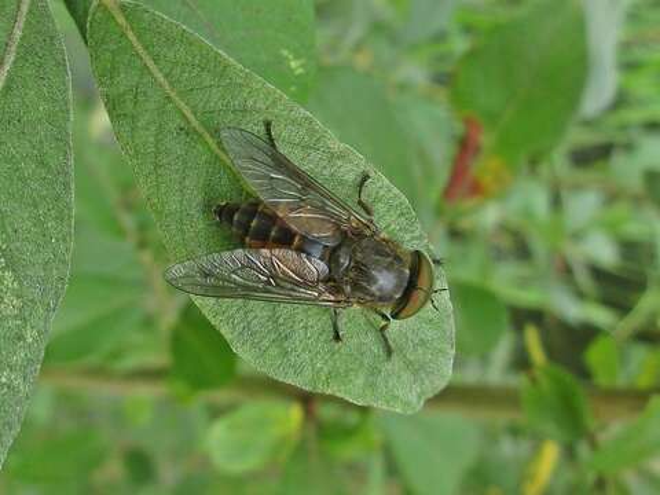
Measured from the camera, the plant stem at <442, 402> is 234mm away.
